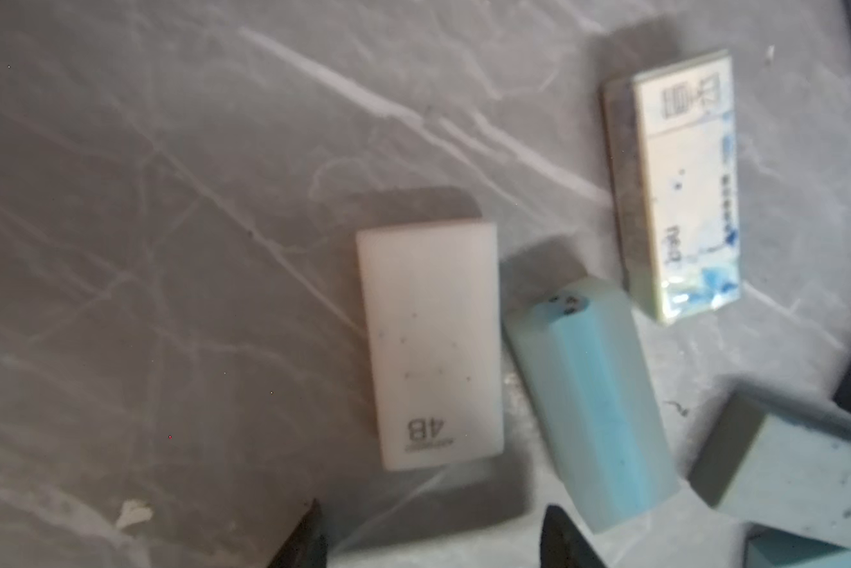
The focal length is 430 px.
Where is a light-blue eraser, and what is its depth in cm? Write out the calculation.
Location: (573, 337)
Edges: (541, 423), (650, 383)
Span in the image = sqrt((650 - 541)^2 + (423 - 383)^2) = 116 px
True span: about 2.2 cm
Depth = focal length * true span / span in the image = 430 * 2.2 / 116 = 8.2 cm
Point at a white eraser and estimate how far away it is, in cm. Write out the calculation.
Location: (427, 265)
Edges: (425, 223), (452, 462)
Span in the image = sqrt((452 - 425)^2 + (462 - 223)^2) = 241 px
True span: about 4.4 cm
Depth = focal length * true span / span in the image = 430 * 4.4 / 241 = 7.9 cm
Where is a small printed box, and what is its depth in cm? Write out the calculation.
Location: (666, 107)
Edges: (665, 67), (696, 312)
Span in the image = sqrt((696 - 665)^2 + (312 - 67)^2) = 247 px
True span: about 4.1 cm
Depth = focal length * true span / span in the image = 430 * 4.1 / 247 = 7.1 cm
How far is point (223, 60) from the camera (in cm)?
7.2
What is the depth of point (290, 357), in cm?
8.6
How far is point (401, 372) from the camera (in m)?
0.079
